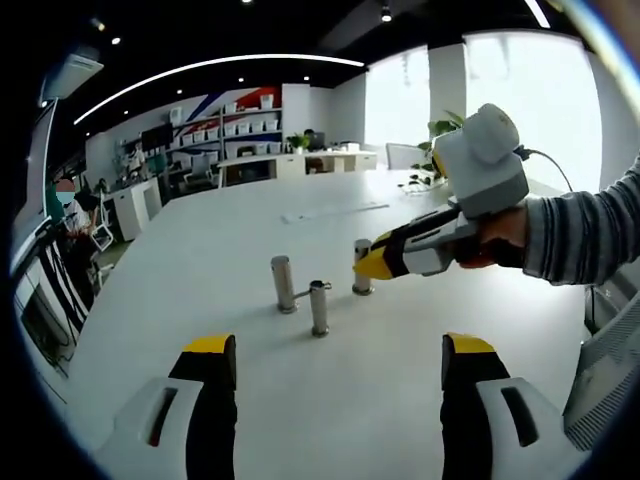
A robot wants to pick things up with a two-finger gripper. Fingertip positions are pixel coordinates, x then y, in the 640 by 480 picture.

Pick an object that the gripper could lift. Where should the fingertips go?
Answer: [[299, 310], [341, 308]]

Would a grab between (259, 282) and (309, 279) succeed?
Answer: Yes

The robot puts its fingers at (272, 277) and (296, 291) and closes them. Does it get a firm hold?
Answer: Yes

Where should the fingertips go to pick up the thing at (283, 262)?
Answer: [[267, 281], [302, 287]]

